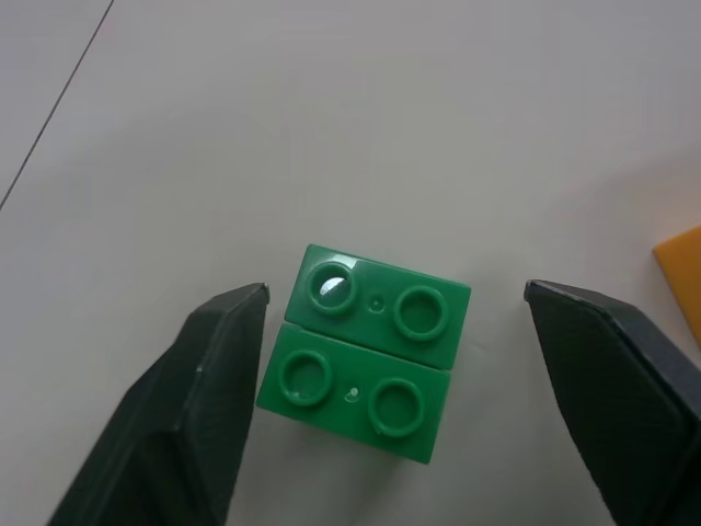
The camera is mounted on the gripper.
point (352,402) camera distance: 8.6 centimetres
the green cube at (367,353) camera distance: 8.8 centimetres
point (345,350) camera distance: 8.9 centimetres
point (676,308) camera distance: 10.3 centimetres
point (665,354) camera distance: 6.3 centimetres
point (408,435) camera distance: 8.3 centimetres
